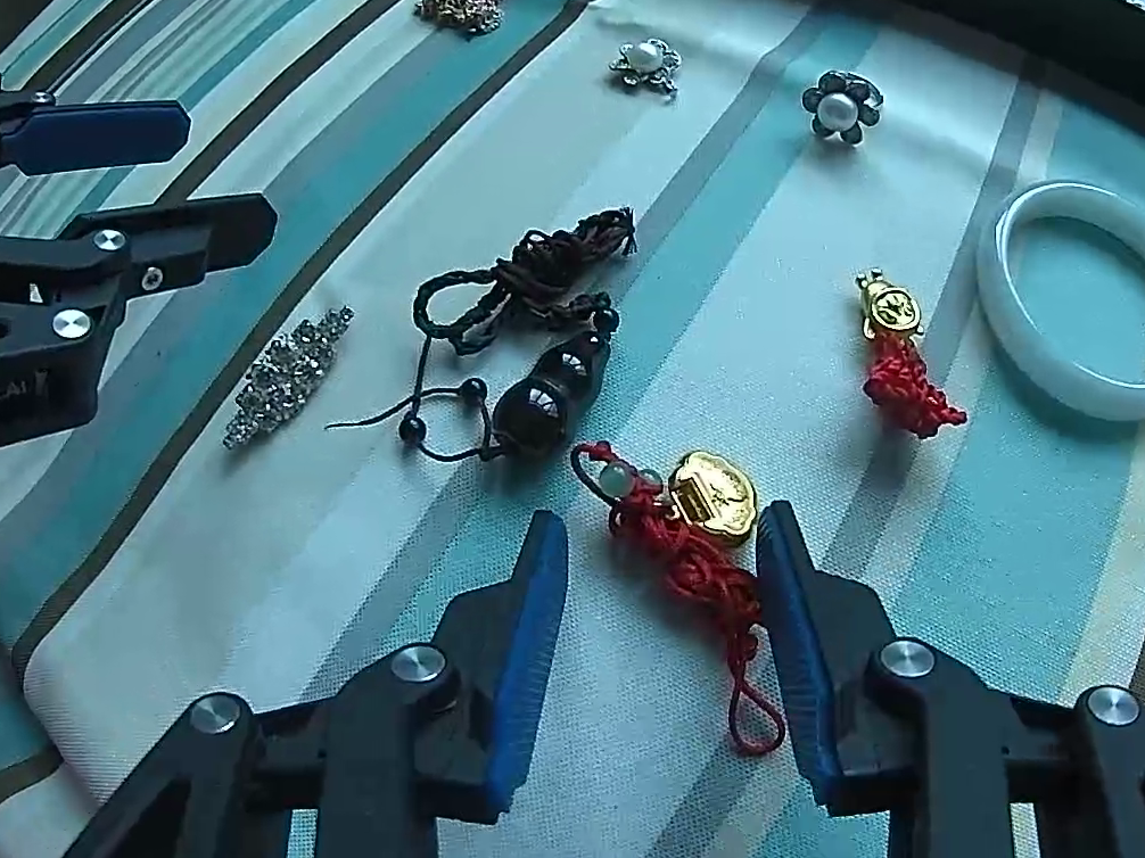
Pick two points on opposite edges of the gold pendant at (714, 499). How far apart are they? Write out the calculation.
True size ≈ 1.4 cm
Endpoints: (698, 527), (734, 466)
Size in pixels = sqrt((734 - 698)^2 + (527 - 466)^2) = 71 px
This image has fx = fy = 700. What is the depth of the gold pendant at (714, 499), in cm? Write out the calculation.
Distance = focal length * true size / size in pixels = 700 * 1.4 / 71 = 13.8 cm
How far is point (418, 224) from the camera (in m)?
0.181
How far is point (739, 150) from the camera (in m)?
0.187
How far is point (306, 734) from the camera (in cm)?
6.4
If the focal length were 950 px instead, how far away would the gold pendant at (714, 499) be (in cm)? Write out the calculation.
Distance = focal length * true size / size in pixels = 950 * 1.4 / 71 = 18.7 cm
